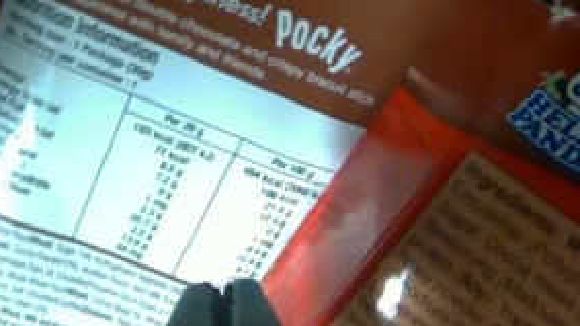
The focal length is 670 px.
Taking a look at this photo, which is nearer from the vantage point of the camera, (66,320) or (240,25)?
(240,25)

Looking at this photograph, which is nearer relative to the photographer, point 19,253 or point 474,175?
point 474,175

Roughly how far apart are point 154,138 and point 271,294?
35 millimetres

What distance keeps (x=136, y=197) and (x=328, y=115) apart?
3.8 centimetres

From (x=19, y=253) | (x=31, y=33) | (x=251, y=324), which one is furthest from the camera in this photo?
(x=19, y=253)

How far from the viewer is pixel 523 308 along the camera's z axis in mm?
95

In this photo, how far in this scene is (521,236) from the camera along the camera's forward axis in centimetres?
9.3

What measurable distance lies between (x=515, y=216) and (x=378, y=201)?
2.0 centimetres

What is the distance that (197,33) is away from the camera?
0.349ft

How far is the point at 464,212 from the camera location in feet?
0.316

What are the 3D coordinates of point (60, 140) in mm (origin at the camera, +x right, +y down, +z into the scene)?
(-41, -4, 115)

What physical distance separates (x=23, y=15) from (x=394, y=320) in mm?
76

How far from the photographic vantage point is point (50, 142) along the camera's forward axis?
11.5 centimetres

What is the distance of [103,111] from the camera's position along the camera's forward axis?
0.112 meters

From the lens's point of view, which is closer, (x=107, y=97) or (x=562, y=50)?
(x=562, y=50)

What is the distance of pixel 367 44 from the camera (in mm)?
109

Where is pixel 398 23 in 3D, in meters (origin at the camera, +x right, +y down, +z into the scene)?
(0.017, -0.023, 0.108)

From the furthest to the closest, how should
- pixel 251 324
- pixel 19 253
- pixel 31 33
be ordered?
pixel 19 253 → pixel 31 33 → pixel 251 324

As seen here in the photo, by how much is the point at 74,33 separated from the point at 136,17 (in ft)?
0.036

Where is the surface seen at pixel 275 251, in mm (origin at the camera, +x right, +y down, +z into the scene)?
(-3, 16, 129)

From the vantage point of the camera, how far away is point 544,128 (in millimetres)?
90

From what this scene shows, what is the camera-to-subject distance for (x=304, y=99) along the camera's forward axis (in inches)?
4.46
